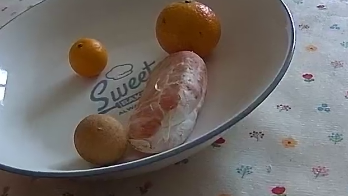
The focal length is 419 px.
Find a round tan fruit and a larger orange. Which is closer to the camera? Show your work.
Round tan fruit: at (100, 139), depth ≈ 19.8 cm
Larger orange: at (188, 28), depth ≈ 24.4 cm
Depths: 19.8 < 24.4
Closer to the camera: round tan fruit
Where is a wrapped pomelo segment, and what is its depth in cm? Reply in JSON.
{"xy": [170, 102], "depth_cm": 20.1}
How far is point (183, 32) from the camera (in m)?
0.246
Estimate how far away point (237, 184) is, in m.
0.190
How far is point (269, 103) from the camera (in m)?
0.225
